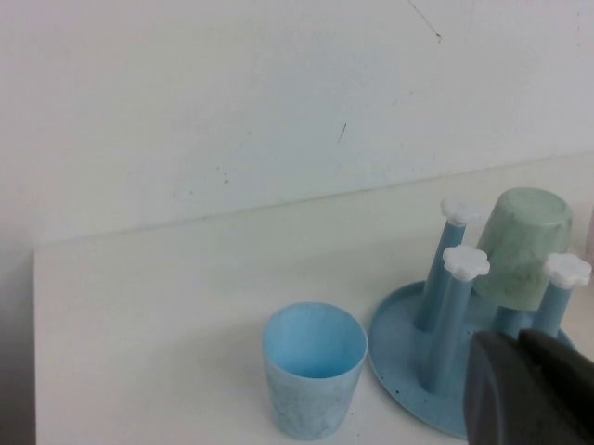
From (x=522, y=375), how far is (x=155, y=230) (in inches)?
23.74

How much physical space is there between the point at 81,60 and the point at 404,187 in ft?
1.426

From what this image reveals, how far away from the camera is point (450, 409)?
46.6cm

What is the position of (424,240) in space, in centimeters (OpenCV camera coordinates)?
(15.6, 1.3, 66.9)

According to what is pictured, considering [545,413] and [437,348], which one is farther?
[437,348]

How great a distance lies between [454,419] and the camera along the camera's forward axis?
460 mm

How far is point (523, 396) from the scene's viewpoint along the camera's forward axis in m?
0.084

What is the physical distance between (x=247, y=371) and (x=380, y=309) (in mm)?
150

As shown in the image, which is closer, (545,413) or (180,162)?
(545,413)

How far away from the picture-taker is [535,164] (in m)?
0.838

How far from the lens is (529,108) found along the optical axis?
2.538 feet

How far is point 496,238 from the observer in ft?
1.600

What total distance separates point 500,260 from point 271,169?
29.6 centimetres

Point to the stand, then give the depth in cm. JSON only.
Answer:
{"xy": [407, 372], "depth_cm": 49.9}

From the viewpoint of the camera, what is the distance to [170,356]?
19.99 inches

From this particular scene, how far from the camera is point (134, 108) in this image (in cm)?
57.3

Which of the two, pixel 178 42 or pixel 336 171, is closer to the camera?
pixel 178 42

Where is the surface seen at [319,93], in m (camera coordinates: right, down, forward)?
(0.030, -0.156, 0.639)
